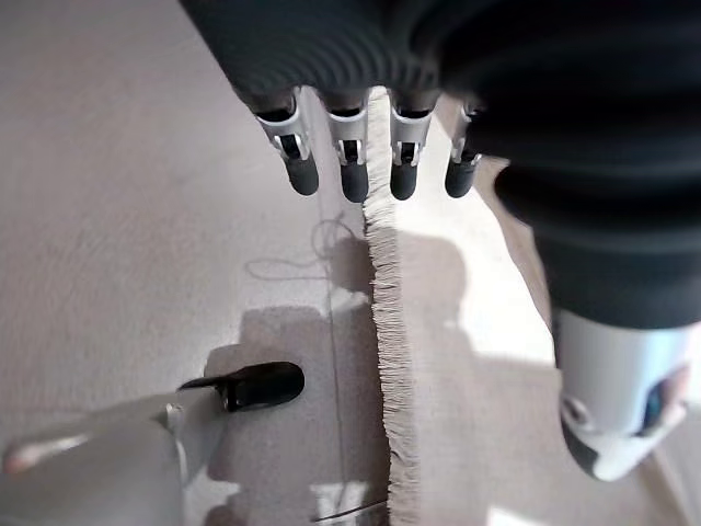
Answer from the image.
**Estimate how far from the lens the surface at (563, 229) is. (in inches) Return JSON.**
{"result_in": 2.6}

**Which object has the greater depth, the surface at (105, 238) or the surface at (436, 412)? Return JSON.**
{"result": "surface at (105, 238)"}

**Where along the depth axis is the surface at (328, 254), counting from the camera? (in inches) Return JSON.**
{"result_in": 23.1}

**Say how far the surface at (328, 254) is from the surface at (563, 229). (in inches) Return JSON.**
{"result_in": 20.9}

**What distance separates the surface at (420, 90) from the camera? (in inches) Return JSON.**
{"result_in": 3.0}

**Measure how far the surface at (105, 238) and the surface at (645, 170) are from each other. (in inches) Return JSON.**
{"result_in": 26.4}

